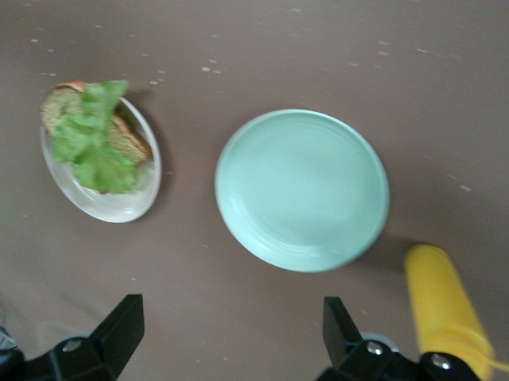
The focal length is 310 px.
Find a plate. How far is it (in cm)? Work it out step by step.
Position in the image: (303, 186)
Edges: (215, 190), (388, 190)
Span in pixels = 388 - 215 = 173 px
Real span ~ 19.9 cm
Depth = focal length * real span / span in pixels = 310 * 19.9 / 173 = 35.7 cm
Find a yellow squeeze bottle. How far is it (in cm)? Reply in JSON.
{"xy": [448, 325], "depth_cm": 24.0}
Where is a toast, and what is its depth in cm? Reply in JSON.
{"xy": [62, 99], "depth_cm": 39.2}
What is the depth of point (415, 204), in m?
0.344
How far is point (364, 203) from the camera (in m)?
0.350
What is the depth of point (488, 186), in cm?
31.5
